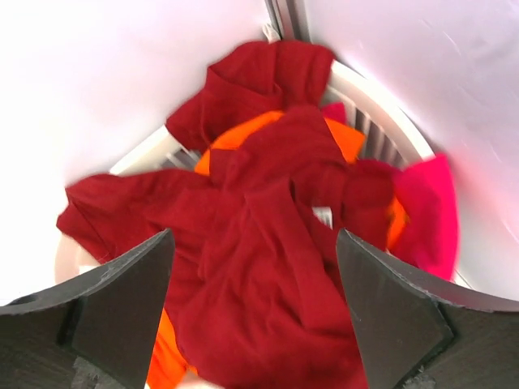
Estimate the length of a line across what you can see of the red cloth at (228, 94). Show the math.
Real size ≈ 19.8 cm
Edge pixels: (167, 120), (331, 53)
Size in the image = √((331 − 167)² + (120 − 53)²) = 177 px
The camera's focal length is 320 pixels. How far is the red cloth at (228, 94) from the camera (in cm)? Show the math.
Distance = focal length × real size / size in the image = 320 × 19.8 / 177 = 35.8 cm
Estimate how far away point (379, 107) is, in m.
0.313
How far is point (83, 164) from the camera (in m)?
0.372
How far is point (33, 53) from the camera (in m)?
0.259
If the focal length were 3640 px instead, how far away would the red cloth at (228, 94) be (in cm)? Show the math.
Distance = focal length × real size / size in the image = 3640 × 19.8 / 177 = 407.2 cm
